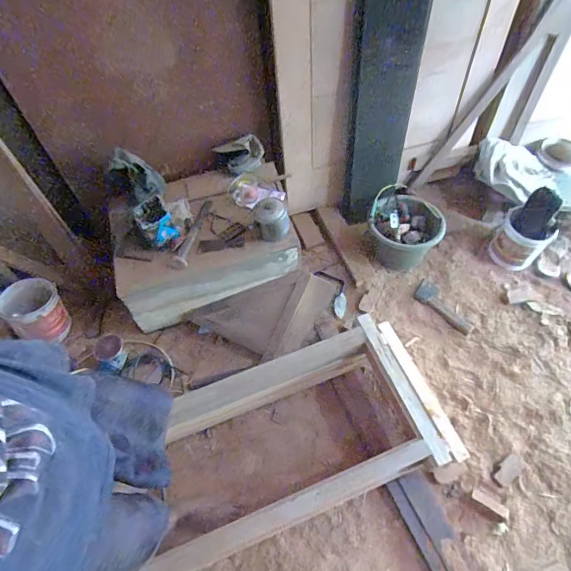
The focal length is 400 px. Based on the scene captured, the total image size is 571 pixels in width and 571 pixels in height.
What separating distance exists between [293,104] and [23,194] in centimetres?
98.1

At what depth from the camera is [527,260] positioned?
1756mm

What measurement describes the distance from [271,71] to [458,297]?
115.4 cm

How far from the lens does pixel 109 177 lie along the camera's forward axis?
4.276ft

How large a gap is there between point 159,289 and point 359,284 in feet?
2.669

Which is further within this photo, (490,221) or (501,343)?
(490,221)

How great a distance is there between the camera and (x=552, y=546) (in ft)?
4.030

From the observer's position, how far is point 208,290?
144.0cm

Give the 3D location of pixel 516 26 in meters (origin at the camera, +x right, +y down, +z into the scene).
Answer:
(0.935, -1.045, 1.630)

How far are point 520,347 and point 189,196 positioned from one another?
1400mm

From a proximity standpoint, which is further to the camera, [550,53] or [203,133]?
[550,53]

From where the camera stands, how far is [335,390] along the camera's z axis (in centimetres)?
142.8

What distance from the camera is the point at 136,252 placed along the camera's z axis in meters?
1.402

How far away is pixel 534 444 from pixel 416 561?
568 millimetres

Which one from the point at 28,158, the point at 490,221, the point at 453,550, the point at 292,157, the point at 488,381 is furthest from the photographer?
the point at 490,221

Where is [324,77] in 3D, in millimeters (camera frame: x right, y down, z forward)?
(135, -724, 1405)

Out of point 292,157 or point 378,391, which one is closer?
point 378,391

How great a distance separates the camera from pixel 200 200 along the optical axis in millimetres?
1479

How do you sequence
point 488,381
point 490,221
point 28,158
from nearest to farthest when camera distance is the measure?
point 28,158 → point 488,381 → point 490,221

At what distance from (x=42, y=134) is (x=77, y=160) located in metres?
0.132

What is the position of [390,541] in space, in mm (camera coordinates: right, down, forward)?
(314, 766, 1208)

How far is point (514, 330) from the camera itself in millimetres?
1639

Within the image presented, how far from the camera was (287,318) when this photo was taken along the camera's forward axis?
1585 millimetres
